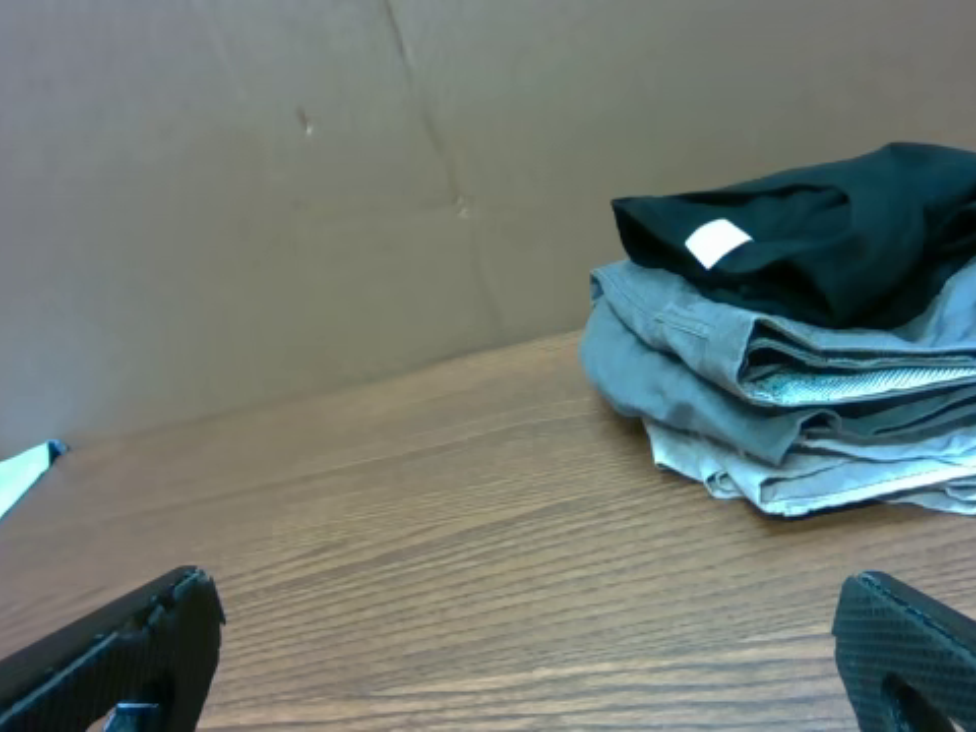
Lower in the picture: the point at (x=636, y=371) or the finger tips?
the finger tips
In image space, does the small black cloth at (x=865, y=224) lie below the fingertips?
no
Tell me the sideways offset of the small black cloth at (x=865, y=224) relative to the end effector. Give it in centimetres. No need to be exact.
18 centimetres right
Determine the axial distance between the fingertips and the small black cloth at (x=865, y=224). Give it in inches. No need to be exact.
11 inches
